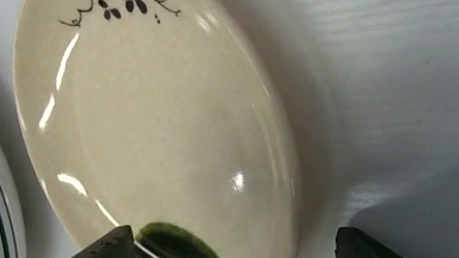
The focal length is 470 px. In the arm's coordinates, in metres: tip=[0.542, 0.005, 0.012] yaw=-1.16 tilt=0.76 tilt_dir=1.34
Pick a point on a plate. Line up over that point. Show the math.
Plate: pixel (150, 111)
Spot straight below the gripper: (261, 220)
Gap right in the image ≈ -0.053 m
Gap up in the image ≈ 0.029 m
Image right, in the arm's axes = (cos(yaw), sin(yaw)) = (cos(-1.16), sin(-1.16)) = (0.399, -0.917)
Image up, in the arm's axes = (-sin(yaw), cos(yaw)) = (0.917, 0.399)
Move = gap right × image right + gap up × image up = -0.053 × (0.399, -0.917) + 0.029 × (0.917, 0.399) = (0.005, 0.060) m
Goal = tip + move = (0.542, 0.005) + (0.005, 0.060) = (0.547, 0.065) m
Distance to move = √(0.005² + 0.060²) = 0.060 m
Lined up already (within 0.02 m)? 0.060 ≥ 0.02, so no
